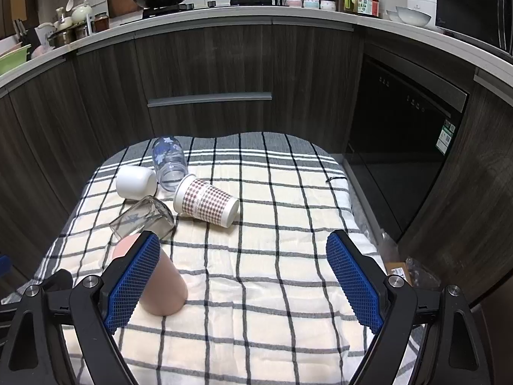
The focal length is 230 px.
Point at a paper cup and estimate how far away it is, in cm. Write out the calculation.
Pixel: (198, 199)
Opposite edges: (198, 218), (214, 186)
Size in pixels = sqrt((214 - 198)^2 + (218 - 186)^2) = 36 px
Actual size ≈ 5.9 cm
Depth = focal length * actual size / size in pixels = 230 * 5.9 / 36 = 37.7 cm
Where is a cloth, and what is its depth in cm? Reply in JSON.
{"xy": [267, 325], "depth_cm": 24.9}
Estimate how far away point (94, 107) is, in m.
1.033
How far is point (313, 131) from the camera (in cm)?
112.7
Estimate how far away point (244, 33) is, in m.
0.843
